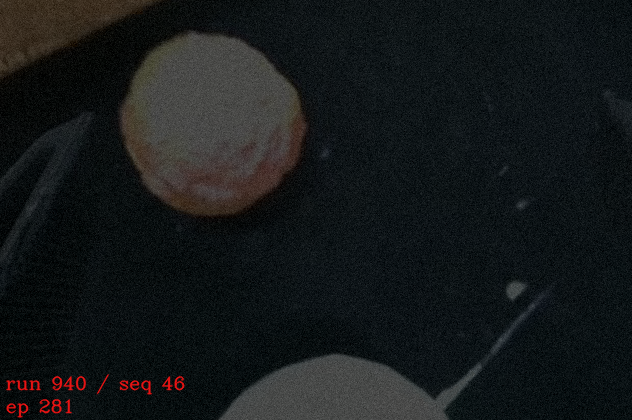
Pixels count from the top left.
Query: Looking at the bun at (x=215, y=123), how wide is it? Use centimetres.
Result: I'd put it at 7.4 cm.
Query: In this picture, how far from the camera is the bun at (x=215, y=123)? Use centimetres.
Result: 24.7 cm.
